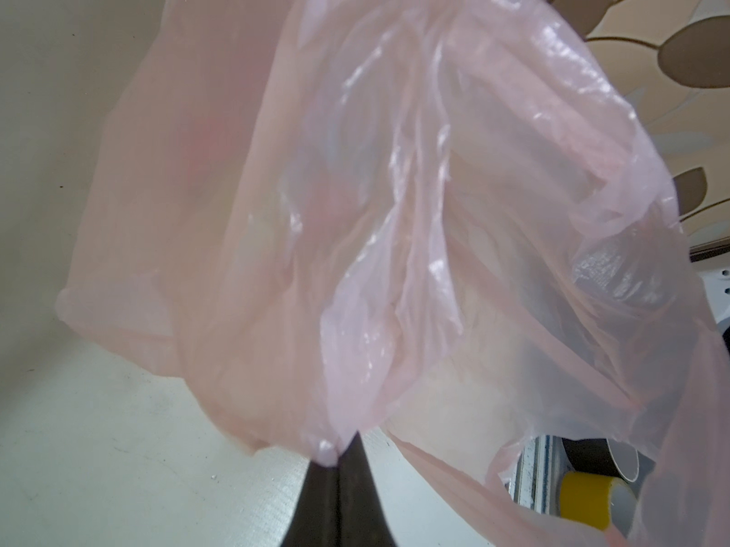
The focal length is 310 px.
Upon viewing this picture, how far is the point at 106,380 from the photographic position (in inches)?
6.94

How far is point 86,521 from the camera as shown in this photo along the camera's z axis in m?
0.155

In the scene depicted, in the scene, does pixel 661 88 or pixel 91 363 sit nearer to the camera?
pixel 91 363

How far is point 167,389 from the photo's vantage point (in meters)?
0.194

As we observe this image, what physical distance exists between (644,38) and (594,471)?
1.891ft

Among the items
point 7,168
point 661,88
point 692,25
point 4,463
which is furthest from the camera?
point 661,88

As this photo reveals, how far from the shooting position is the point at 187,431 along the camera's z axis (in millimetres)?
194

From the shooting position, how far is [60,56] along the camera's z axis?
8.36 inches

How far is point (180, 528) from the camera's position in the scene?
0.178 m

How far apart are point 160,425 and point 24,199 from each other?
16.1 cm

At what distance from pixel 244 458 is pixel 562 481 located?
401mm

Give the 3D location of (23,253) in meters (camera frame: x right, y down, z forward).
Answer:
(-0.209, -0.011, 0.170)

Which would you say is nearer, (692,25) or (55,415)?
(55,415)

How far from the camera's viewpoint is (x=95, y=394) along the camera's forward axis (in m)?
0.172

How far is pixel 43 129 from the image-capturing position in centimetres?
19.3

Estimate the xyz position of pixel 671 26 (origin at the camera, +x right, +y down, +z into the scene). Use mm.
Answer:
(431, -328, 470)

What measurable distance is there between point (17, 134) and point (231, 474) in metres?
0.257
